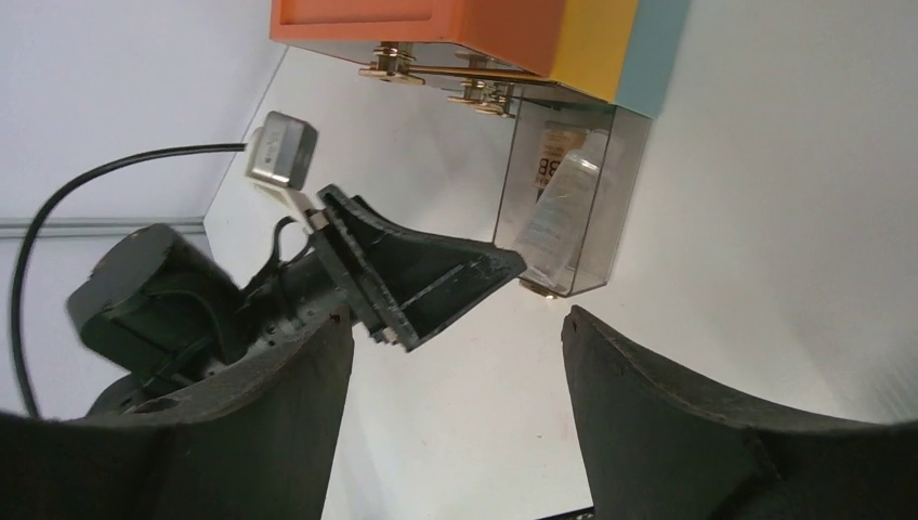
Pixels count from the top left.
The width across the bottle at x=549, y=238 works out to 1.6 in.
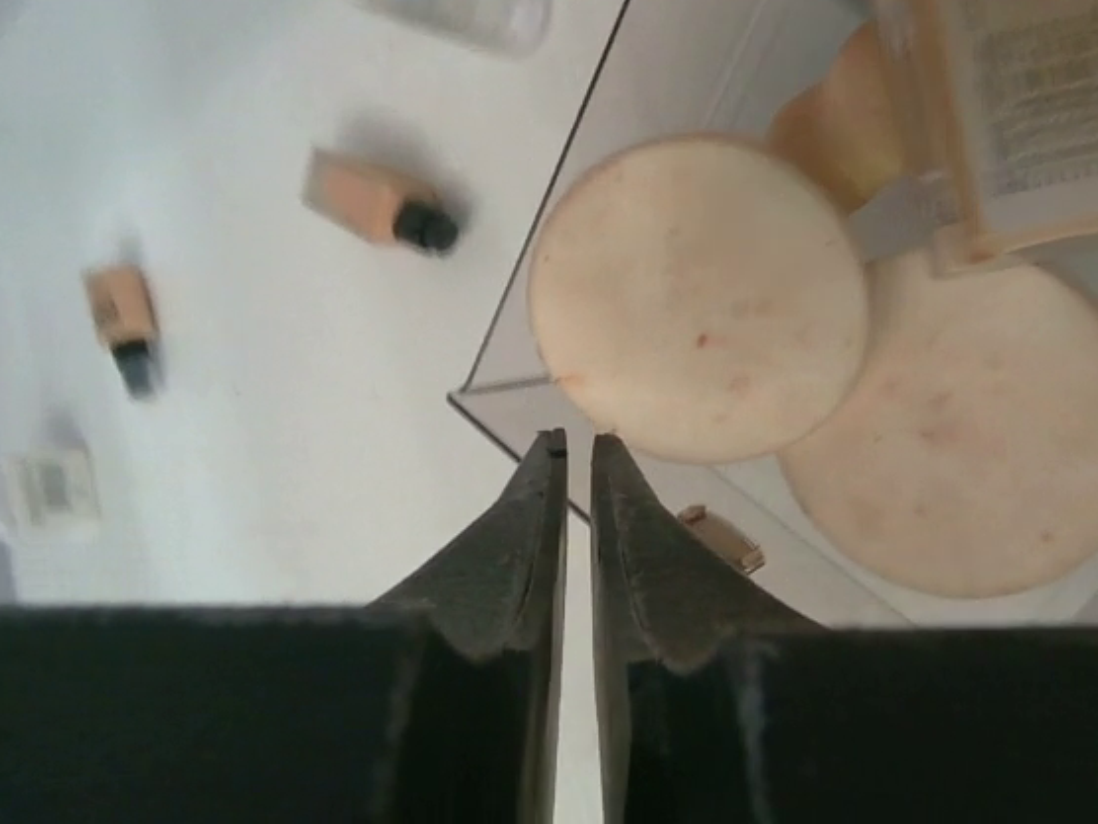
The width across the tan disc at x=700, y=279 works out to 3.2 in.
